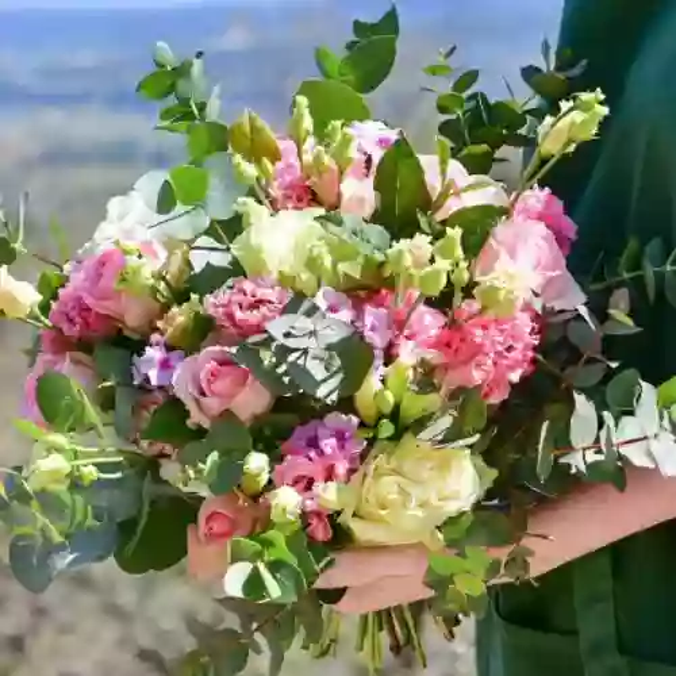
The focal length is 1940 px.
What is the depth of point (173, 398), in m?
1.268
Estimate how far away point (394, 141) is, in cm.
128.4
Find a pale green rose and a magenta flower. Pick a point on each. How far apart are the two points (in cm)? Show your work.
Pale green rose: pixel (411, 492), depth ≈ 122.1 cm
Magenta flower: pixel (487, 350), depth ≈ 123.5 cm
Offset in the image plane ≈ 10.2 cm
Depth offset = 123.5 − 122.1 = 1.4 cm
Straight-line distance = √(offset in the image plane² + depth offset²) = √(10.2² + 1.4²) = 10.3 cm
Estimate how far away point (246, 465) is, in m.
1.203
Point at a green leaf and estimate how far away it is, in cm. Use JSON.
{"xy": [400, 189], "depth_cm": 126.0}
